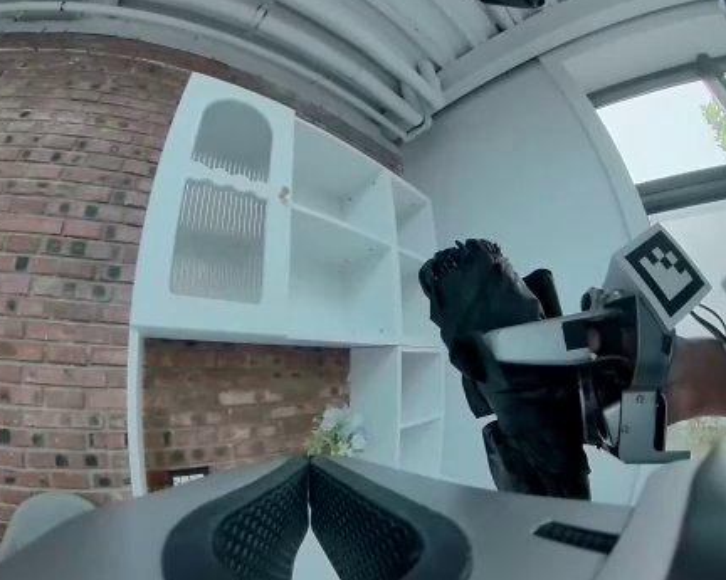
2 metres: is the spot at <311, 237> farther than that from the camera? Reply YES or NO. Answer: NO.
0.3 metres: is the umbrella @ <506, 374> farther than that from the camera? Reply YES or NO. Answer: NO.
1 metre: is the spot at <155, 358> farther than that from the camera? Reply YES or NO. Answer: NO.
1.2 metres: is the spot at <244, 204> farther than that from the camera? Reply YES or NO. Answer: NO.
0.83 metres: is the spot at <431, 138> farther than that from the camera? Reply YES or NO. Answer: YES.
1.7 metres: is the spot at <427, 404> farther than that from the camera? Reply YES or NO. Answer: NO.
